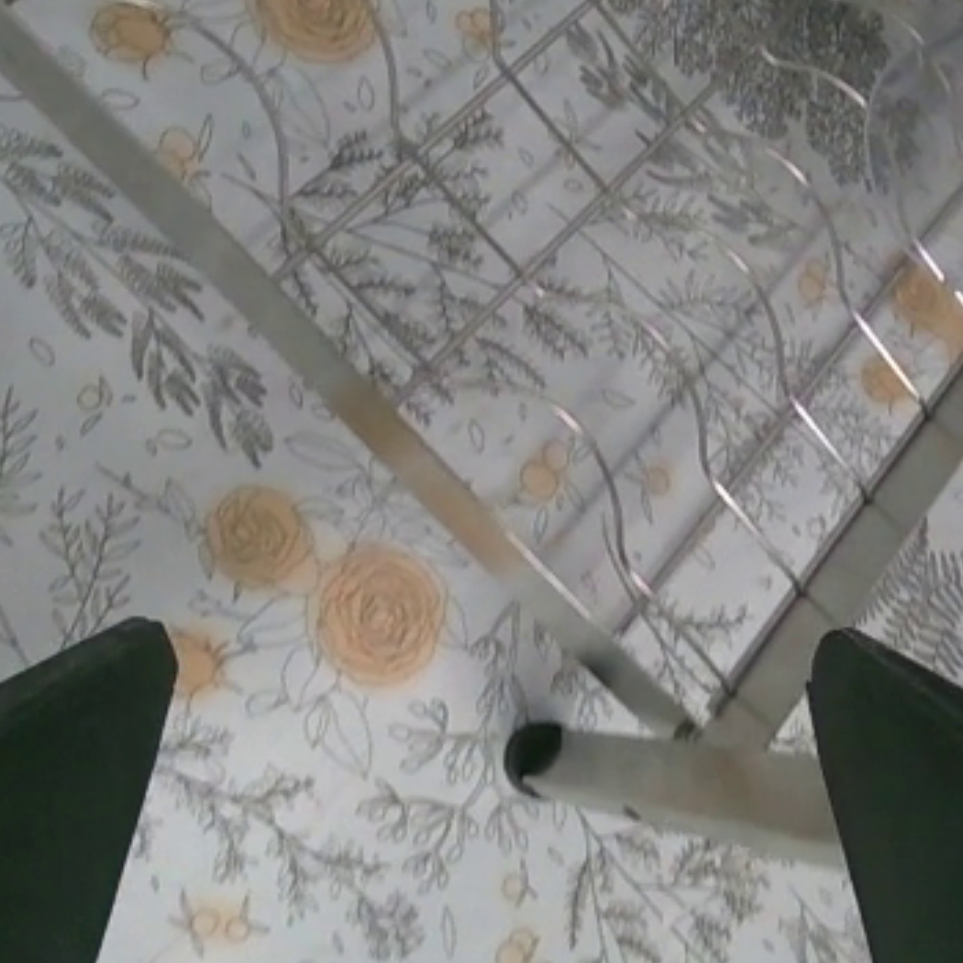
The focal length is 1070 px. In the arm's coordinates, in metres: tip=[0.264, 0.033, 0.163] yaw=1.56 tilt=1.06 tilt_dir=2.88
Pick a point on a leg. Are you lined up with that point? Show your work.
Leg: at (752, 796)
Going straight down, the gripper lands at: (253, 656)
Error right in the picture: about 0.078 m
Error up in the picture: about -0.028 m
Picture right, in the arm's axes = (cos(yaw), sin(yaw)) = (cos(1.56), sin(1.56)) = (0.011, 1.000)
Picture up, in the arm's axes = (-sin(yaw), cos(yaw)) = (-1.000, 0.011)
Move = error right * picture right + error up * picture up = 0.078 * (0.011, 1.000) + (-0.028) * (-1.000, 0.011) = (0.029, 0.078) m
New position = tip + move = (0.264, 0.033) + (0.029, 0.078) = (0.293, 0.111) m
Distance to move = sqrt(0.029^2 + 0.078^2) = 0.083 m
Lined up (within 0.02 m)? 0.083 >= 0.02, so no
